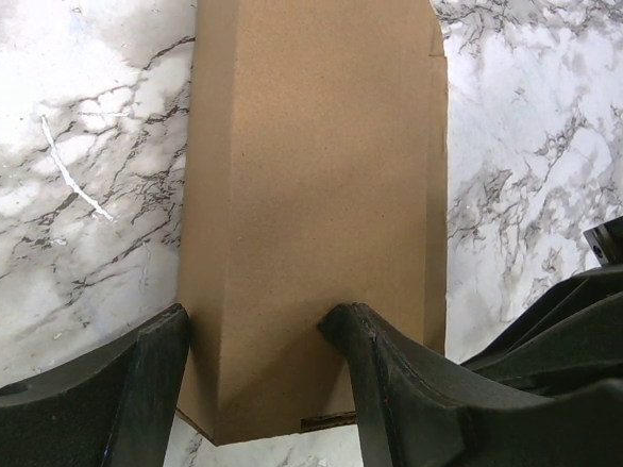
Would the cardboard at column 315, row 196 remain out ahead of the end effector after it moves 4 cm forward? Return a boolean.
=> False
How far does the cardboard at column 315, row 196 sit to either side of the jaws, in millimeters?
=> right: 17
